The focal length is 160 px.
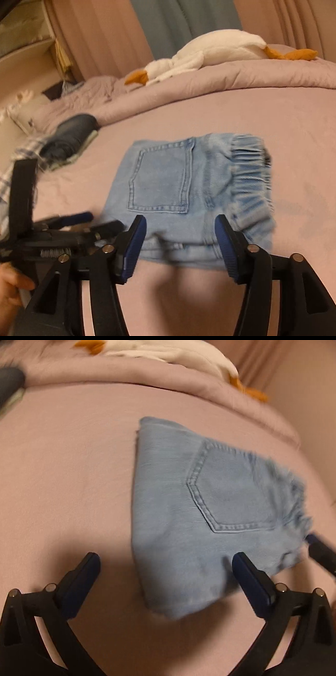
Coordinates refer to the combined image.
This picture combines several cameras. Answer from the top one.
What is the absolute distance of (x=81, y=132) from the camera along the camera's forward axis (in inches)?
20.52

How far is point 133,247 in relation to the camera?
0.267 ft

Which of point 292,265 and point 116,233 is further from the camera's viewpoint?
point 116,233

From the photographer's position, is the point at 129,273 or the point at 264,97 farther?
the point at 264,97

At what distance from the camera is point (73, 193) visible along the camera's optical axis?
33.3 cm

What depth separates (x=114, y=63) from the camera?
116.0 centimetres

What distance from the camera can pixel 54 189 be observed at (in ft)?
1.336

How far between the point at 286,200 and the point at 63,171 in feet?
2.001

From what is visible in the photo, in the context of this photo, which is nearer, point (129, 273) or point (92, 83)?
point (129, 273)

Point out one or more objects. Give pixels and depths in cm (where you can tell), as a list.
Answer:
- pink bed sheet (325, 160)
- rolled pink duvet (273, 78): 35.1 cm

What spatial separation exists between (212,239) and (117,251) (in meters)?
0.089

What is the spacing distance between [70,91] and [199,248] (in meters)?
1.435

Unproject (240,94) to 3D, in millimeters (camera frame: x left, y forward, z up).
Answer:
(-203, 392, 217)

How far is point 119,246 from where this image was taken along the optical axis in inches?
3.07

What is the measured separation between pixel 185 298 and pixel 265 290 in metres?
0.102

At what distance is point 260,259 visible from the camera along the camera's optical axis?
0.057 meters

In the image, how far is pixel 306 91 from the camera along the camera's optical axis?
295 mm

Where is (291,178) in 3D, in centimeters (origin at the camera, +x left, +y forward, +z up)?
(-15.2, 15.5, -1.1)
